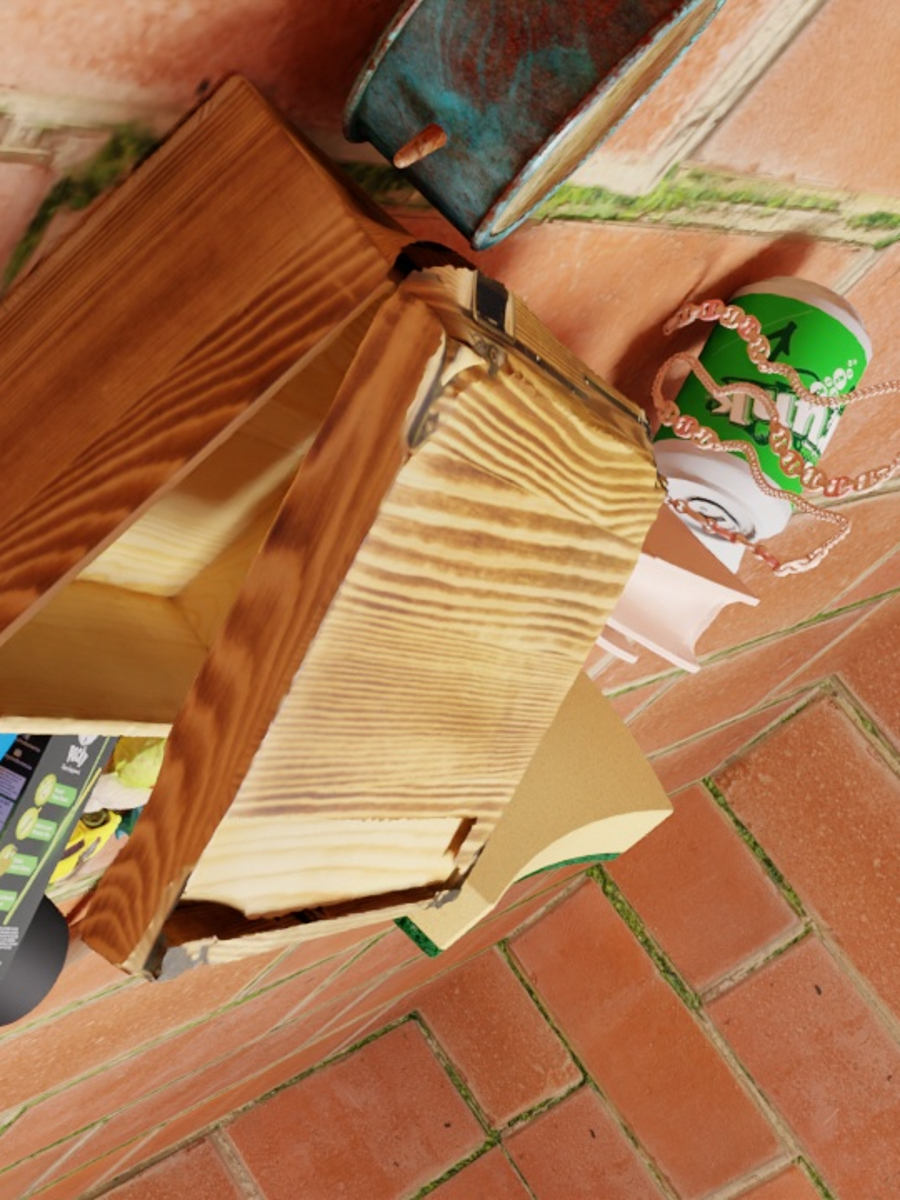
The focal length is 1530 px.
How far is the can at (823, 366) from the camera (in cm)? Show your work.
Opposite edges: (820, 286), (700, 514)
Physical span ~ 14.7 cm
Span in pixels = sqrt((820 - 700)**2 + (514 - 286)**2) = 258 px
Distance from the camera = focal length * physical span / span in pixels = 1530 * 14.7 / 258 = 87.2 cm
